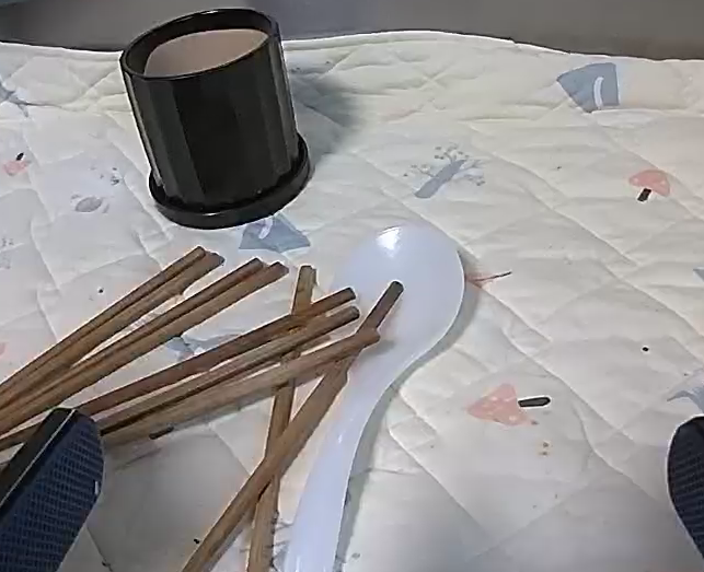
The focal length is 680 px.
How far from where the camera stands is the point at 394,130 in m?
0.48

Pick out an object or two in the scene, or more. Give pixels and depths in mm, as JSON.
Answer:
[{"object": "white plastic spoon", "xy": [368, 401], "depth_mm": 317}]

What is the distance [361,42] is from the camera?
0.50m

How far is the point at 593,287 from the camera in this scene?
35.3 centimetres

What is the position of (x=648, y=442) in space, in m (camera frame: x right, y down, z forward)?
(0.133, 0.074, 0.279)

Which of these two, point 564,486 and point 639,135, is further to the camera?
point 639,135

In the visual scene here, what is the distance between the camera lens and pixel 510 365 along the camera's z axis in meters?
0.33

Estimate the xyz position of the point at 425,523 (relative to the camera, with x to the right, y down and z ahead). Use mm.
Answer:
(30, 101, 271)

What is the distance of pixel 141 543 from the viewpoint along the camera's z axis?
10.89 inches

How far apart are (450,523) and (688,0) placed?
0.41 metres

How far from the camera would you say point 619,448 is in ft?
0.92

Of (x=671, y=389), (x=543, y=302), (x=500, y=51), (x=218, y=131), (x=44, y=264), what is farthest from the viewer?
(x=500, y=51)

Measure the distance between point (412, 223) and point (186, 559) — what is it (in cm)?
23.6

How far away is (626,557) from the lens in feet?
0.80

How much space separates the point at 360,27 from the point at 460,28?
7.8 centimetres

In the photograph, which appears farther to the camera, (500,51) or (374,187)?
(500,51)

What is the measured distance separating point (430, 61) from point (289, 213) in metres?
0.17

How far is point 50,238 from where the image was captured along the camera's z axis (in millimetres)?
441
